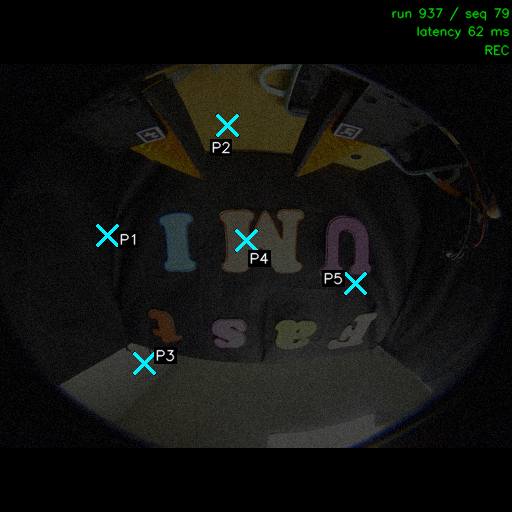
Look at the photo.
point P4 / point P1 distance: 82.0 cm
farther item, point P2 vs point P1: point P1
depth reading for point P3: 112.4 cm
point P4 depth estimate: 74.3 cm
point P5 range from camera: 76.4 cm
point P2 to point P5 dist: 98.5 cm
